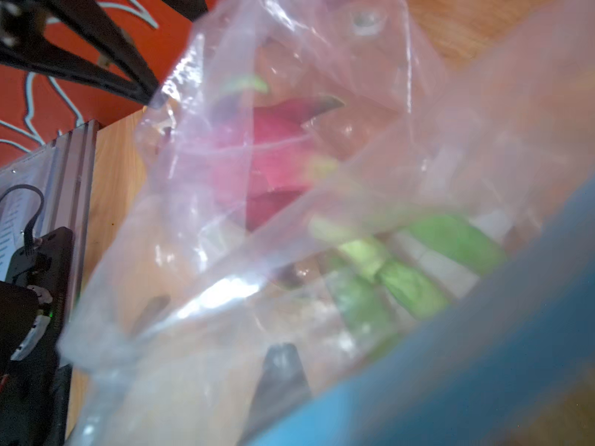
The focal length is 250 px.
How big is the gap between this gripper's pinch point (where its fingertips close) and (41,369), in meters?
0.244

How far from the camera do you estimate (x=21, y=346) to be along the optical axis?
7.93 inches

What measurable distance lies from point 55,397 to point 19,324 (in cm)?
6.6

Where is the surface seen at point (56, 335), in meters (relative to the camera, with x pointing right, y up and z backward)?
(-0.221, -0.096, -0.217)

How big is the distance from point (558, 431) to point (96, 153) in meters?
0.510

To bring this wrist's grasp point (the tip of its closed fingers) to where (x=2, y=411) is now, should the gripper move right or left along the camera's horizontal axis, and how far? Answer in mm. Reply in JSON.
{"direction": "left", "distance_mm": 229}

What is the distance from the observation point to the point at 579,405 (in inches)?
5.48

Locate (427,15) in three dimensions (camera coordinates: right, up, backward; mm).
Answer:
(165, 247, -324)

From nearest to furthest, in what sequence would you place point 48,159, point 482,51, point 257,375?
point 257,375
point 482,51
point 48,159

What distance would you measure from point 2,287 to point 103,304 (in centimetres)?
7.8

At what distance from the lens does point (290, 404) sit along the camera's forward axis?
0.502 ft

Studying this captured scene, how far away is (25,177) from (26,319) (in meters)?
0.276

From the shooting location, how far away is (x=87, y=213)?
28.8 centimetres

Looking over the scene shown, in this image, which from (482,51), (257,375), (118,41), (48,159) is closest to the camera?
(118,41)

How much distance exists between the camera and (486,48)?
0.894 ft

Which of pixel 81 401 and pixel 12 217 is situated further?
pixel 12 217

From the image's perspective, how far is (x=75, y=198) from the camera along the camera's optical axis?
0.307 metres

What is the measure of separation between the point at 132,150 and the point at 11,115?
219 millimetres

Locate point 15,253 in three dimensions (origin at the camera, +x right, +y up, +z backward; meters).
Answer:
(-0.328, -0.034, -0.271)

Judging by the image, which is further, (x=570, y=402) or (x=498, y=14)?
(x=498, y=14)

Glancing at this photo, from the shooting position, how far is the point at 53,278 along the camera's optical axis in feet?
0.790

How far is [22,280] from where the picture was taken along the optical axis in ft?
0.782

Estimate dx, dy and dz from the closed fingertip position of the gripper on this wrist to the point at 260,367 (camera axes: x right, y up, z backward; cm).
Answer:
(-2.0, -4.3, -7.5)

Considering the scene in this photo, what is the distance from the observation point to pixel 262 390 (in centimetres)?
16.4

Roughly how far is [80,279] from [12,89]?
310 mm

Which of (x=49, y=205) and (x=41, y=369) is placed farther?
(x=49, y=205)

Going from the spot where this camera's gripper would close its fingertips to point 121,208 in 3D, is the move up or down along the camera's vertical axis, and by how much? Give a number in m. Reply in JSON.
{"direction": "up", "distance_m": 0.065}
